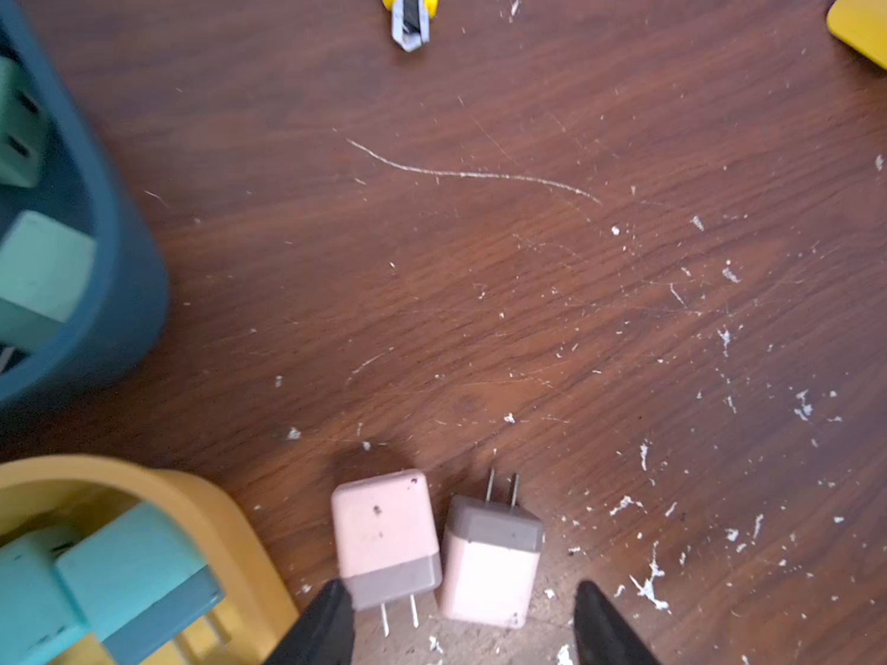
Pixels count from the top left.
**Is the pale blue block @ <5, 621> closer to the image's left edge than to its right edge?
A. no
B. yes**
B

**If a plan requires the pale blue block @ <5, 621> to be left of the gripper in the camera view, is that requirement met?
A. no
B. yes**
B

